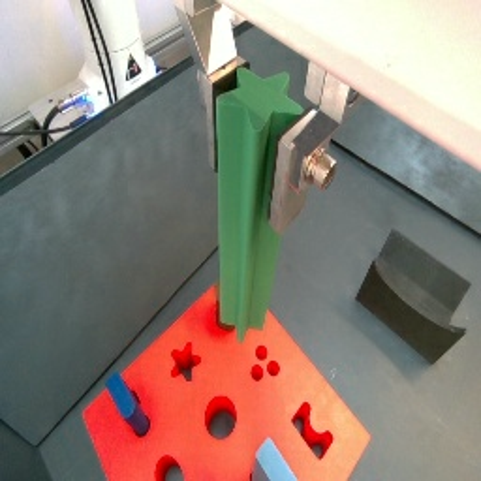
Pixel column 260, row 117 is 33.1 cm above the table.
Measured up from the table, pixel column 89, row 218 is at 11.0 cm.
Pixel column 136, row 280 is 4.4 cm above the table.
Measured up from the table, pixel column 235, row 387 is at 4.9 cm.
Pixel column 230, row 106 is 33.1 cm above the table.
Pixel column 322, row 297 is 0.0 cm above the table.
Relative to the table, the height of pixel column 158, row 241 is 5.6 cm.
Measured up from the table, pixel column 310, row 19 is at 36.7 cm.
